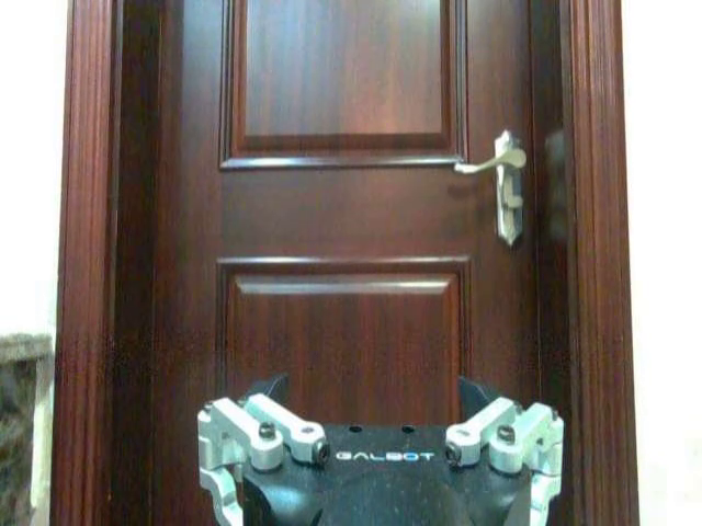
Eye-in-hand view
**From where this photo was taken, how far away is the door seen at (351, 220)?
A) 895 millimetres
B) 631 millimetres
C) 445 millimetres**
B

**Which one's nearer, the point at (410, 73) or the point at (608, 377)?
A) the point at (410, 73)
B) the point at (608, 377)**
B

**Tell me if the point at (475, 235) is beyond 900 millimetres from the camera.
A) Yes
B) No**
B

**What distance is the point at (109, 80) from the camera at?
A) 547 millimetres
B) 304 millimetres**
A

